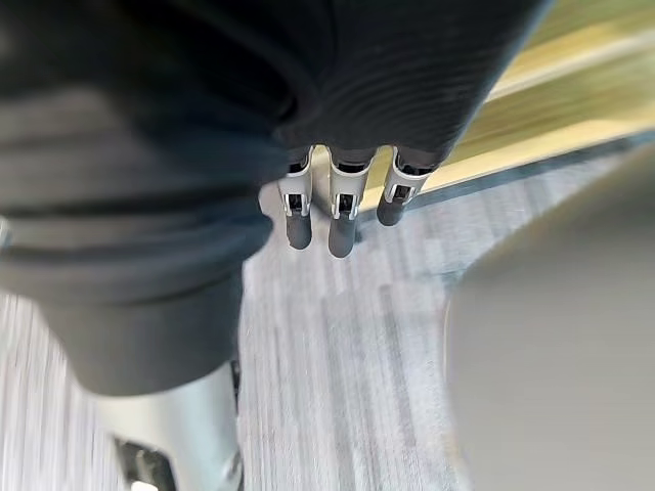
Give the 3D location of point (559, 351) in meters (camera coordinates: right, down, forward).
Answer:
(0.125, 0.050, 0.160)

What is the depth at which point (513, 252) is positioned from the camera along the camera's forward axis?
21.5 cm

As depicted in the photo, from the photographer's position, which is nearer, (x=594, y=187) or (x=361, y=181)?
(x=361, y=181)

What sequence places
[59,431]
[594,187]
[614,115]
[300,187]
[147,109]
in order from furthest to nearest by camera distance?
1. [59,431]
2. [614,115]
3. [594,187]
4. [300,187]
5. [147,109]

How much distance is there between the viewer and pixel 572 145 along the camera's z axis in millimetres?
426

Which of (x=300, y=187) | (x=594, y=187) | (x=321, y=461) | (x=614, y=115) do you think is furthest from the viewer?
(x=321, y=461)

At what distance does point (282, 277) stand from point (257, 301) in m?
0.086

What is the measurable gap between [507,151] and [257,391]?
652 mm

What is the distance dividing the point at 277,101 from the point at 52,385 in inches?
54.69

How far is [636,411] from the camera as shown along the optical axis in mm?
129

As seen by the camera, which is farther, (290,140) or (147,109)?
(290,140)

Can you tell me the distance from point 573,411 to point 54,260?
208 mm

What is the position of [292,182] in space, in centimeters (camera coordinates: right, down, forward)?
(-1.1, -3.0, 12.6)

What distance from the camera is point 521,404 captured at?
17.4 centimetres

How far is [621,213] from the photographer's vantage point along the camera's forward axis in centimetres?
16.6

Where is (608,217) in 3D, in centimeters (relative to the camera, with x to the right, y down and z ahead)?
(16.1, -2.2, 17.0)

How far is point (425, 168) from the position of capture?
115mm

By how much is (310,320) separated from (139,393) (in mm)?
613

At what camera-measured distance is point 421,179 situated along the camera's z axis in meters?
0.129

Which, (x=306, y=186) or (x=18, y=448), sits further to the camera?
(x=18, y=448)

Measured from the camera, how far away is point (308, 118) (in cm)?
6.2

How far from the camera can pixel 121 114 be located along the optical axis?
3.8 centimetres

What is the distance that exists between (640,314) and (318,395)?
0.563 meters
